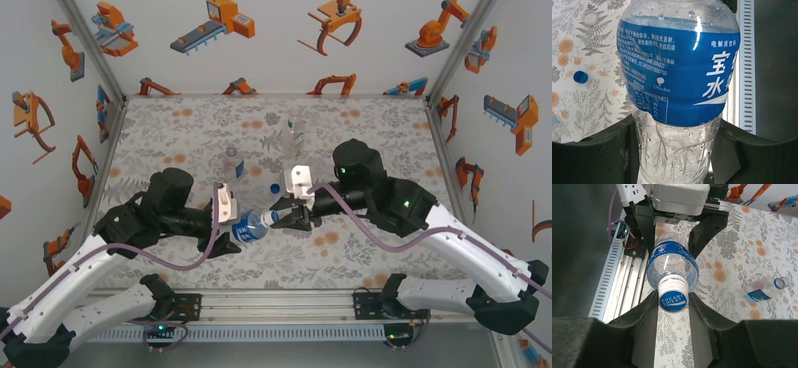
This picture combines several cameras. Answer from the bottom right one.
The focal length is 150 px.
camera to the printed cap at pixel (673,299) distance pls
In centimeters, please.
13.6 cm.

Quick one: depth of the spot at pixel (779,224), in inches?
26.5 in.

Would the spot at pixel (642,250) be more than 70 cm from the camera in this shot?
No.

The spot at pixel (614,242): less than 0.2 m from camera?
No.

